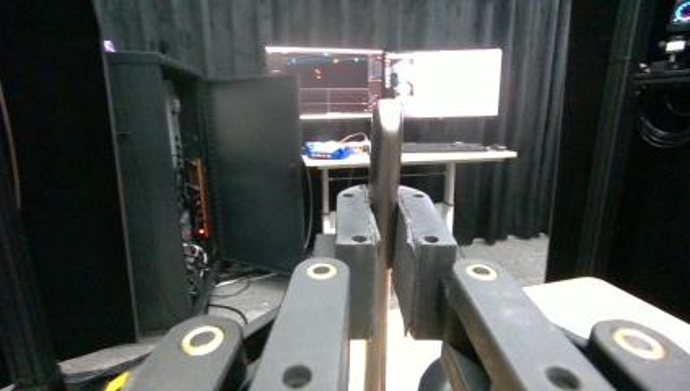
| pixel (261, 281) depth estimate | 197.8 cm |
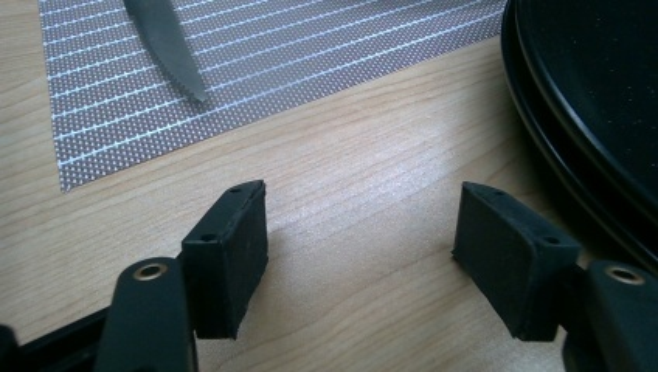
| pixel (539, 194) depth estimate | 11.7 cm |
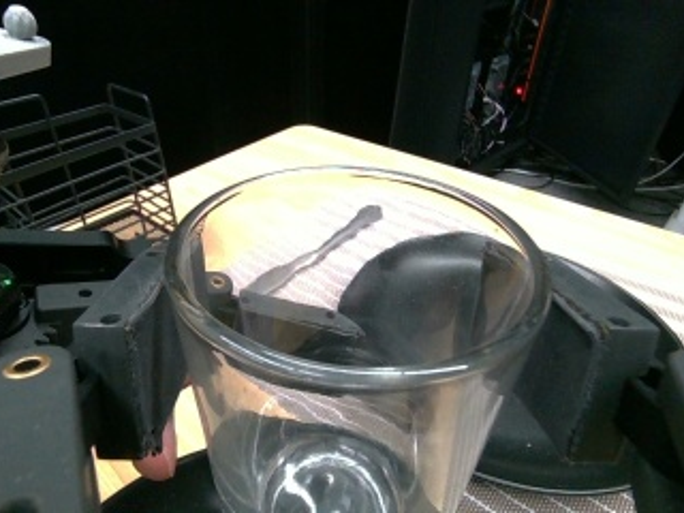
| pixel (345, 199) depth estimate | 12.0 cm |
